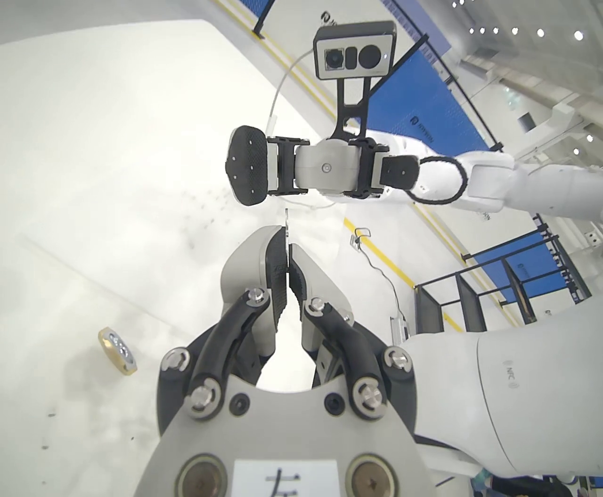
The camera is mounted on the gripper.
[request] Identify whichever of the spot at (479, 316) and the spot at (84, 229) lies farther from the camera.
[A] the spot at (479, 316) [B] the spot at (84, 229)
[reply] A
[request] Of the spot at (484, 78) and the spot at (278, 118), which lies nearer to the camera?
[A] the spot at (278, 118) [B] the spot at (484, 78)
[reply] A
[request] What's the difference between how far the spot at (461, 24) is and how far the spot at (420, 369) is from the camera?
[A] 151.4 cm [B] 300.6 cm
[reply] B
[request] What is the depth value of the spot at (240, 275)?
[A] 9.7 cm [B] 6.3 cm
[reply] A
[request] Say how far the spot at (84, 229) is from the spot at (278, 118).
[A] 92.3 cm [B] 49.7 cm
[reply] B
